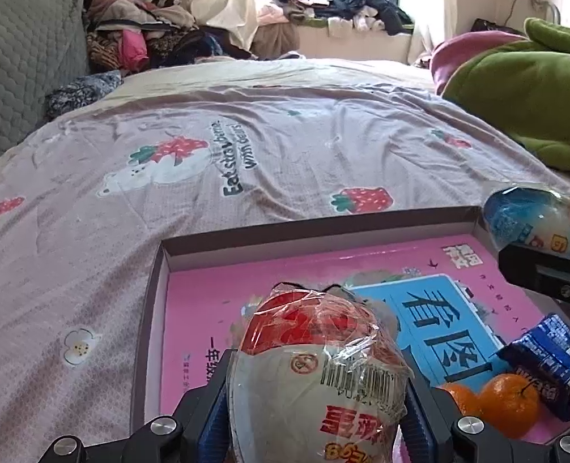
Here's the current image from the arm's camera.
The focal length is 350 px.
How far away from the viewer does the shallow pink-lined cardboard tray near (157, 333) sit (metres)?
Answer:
0.215 metres
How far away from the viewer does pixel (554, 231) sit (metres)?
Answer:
0.117 metres
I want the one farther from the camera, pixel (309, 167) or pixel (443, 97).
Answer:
pixel (443, 97)
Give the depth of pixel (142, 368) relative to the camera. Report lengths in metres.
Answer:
0.176 metres
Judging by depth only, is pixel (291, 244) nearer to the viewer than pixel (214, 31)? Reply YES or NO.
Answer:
YES
